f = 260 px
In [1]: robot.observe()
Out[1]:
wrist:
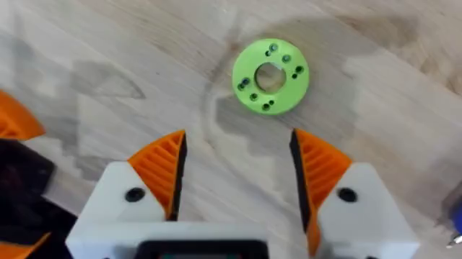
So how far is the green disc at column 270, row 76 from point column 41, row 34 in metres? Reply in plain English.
Close to 0.312 metres.
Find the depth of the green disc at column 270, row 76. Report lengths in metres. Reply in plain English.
I'd estimate 0.324 metres.
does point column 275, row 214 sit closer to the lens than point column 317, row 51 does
Nope.
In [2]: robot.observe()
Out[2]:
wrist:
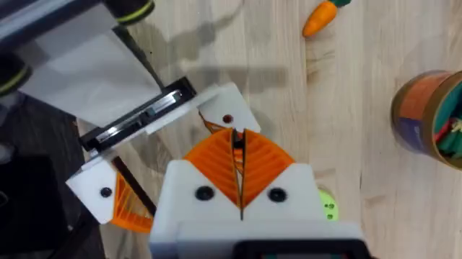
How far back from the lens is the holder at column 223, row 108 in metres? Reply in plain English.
It's roughly 0.237 metres from the lens.
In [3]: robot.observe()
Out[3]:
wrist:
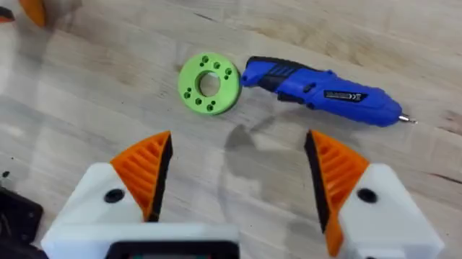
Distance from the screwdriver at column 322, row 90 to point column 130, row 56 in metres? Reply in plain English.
Just about 0.293 metres.
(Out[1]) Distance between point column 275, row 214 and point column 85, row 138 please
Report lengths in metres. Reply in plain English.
Approximately 0.299 metres.
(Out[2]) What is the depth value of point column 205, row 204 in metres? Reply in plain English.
0.129 metres.
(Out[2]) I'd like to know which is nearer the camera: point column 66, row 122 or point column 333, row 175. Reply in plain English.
I'd say point column 333, row 175.
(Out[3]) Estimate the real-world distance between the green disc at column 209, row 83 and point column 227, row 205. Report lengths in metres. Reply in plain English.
approx 0.184 metres
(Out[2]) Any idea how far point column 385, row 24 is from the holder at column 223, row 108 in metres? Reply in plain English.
Looks like 0.328 metres.
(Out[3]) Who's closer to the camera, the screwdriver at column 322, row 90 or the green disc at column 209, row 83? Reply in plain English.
Closer: the screwdriver
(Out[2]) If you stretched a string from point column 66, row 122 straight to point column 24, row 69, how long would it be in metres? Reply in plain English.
1.373 metres
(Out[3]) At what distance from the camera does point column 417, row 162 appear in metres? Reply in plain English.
The camera is 0.352 metres from point column 417, row 162.
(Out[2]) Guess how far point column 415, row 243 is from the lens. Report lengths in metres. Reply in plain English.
Its depth is about 0.489 metres.
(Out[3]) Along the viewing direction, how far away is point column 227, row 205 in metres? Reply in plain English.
0.395 metres from the camera.
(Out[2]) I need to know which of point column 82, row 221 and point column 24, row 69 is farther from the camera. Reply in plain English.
Point column 82, row 221 lies farther out.
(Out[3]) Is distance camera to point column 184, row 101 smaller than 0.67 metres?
Yep.
